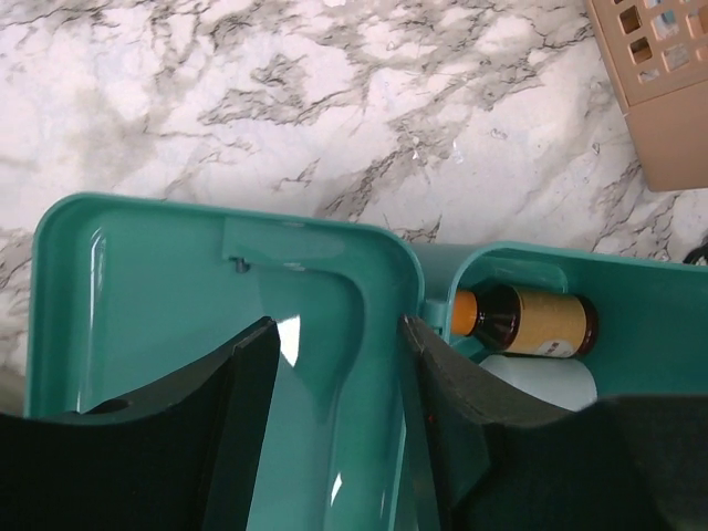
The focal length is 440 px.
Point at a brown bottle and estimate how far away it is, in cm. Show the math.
Pixel: (512, 320)
Edges: (521, 353), (528, 290)
Size in pixels = √((528 - 521)² + (353 - 290)²) = 63 px
Actual size ≈ 3.9 cm
Depth = focal length × actual size / size in pixels = 440 × 3.9 / 63 = 27.2 cm
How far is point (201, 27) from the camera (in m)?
0.253
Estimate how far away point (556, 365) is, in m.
0.284
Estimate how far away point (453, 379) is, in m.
0.088
